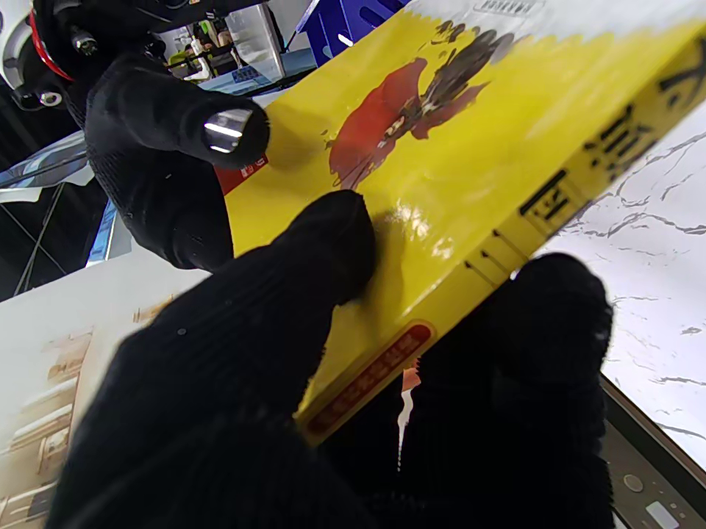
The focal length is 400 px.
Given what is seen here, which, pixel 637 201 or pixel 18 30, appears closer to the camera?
pixel 18 30

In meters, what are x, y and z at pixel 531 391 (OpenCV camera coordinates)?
(0.039, 0.028, 0.086)

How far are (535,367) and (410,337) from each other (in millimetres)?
27

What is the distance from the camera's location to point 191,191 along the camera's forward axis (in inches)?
7.04

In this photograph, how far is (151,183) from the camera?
17.4 centimetres

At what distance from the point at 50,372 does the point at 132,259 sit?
392 millimetres

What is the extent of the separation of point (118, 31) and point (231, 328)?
0.201m

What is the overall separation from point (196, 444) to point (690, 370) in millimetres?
363

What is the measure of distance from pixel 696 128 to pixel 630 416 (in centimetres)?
35.9

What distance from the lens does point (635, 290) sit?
31.0cm

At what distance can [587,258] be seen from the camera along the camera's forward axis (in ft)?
1.148

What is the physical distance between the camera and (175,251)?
18.0 centimetres

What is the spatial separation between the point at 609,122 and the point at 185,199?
0.159 metres

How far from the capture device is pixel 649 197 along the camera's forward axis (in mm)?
268

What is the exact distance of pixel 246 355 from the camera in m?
0.060

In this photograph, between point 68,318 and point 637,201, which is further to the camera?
point 68,318

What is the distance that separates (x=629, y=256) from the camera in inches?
11.90

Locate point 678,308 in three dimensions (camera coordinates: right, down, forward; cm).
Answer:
(23.2, 3.2, 27.8)

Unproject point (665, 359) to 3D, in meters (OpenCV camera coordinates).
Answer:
(0.246, 0.075, 0.306)

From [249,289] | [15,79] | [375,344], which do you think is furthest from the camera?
[15,79]

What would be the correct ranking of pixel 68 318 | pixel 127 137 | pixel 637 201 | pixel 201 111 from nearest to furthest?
pixel 201 111, pixel 127 137, pixel 637 201, pixel 68 318

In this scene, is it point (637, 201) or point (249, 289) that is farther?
point (637, 201)

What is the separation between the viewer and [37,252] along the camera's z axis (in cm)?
346.1
